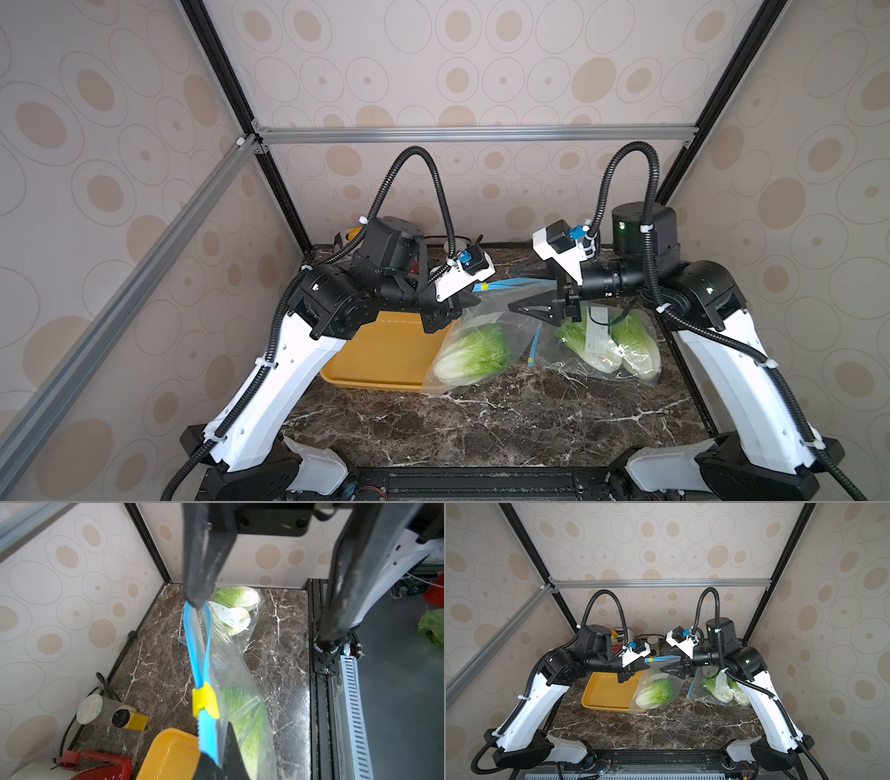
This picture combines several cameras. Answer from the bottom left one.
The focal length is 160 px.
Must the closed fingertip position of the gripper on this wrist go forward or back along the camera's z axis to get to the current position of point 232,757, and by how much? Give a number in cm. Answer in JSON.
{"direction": "back", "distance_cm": 2.9}

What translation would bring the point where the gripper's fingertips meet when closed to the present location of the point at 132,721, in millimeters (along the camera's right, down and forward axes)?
(-248, 163, 343)

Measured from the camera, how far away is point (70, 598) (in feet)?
1.623

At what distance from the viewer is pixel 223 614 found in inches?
21.58

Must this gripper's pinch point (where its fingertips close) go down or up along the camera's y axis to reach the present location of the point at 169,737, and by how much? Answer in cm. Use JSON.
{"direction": "down", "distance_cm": 20.9}

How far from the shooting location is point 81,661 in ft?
1.798

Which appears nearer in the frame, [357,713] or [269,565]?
[357,713]

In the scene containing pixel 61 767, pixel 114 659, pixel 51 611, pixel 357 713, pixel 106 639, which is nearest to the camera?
pixel 61 767

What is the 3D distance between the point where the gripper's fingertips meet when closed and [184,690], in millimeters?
471

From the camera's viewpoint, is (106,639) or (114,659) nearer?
(106,639)

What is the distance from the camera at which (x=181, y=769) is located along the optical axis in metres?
0.425

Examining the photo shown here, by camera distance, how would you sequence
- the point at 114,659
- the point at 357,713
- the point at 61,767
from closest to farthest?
the point at 61,767
the point at 357,713
the point at 114,659

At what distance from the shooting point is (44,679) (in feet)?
1.506

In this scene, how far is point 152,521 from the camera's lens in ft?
2.186

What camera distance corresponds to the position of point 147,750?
0.467m

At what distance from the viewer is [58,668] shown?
0.487m

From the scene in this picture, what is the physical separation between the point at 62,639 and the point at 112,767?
38.9cm

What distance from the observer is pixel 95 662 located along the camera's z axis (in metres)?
0.593

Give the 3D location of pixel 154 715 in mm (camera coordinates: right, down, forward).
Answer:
(-218, 230, 514)

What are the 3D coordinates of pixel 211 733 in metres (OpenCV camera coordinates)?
(-0.003, 0.038, 0.068)

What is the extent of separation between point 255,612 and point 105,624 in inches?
23.00

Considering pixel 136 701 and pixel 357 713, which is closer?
pixel 357 713

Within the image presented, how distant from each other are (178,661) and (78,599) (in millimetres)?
379

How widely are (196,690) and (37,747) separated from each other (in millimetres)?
707

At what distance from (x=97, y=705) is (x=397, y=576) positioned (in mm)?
707

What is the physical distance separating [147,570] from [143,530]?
0.512 feet

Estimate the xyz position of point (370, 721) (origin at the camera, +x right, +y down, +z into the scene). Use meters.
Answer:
(0.396, 0.198, 0.408)
